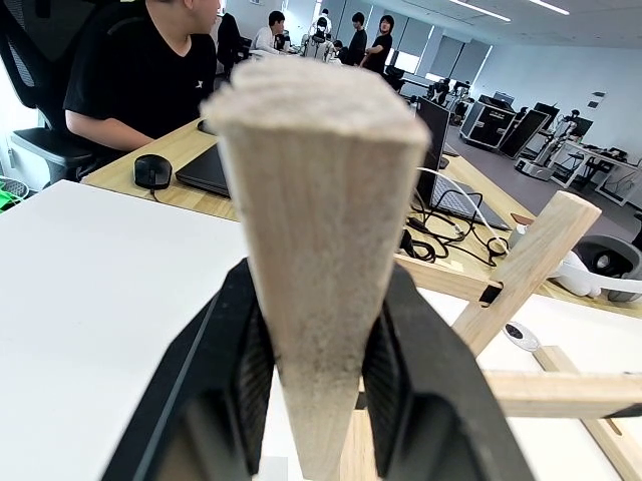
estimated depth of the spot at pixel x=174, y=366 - 0.057 meters.
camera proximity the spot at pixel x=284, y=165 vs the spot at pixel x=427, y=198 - The spot at pixel x=284, y=165.
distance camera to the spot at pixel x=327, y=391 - 0.080 meters.
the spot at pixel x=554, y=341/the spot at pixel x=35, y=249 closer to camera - The spot at pixel x=35, y=249.
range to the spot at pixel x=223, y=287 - 0.069 meters.
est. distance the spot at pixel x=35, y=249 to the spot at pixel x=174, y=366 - 0.418 meters.
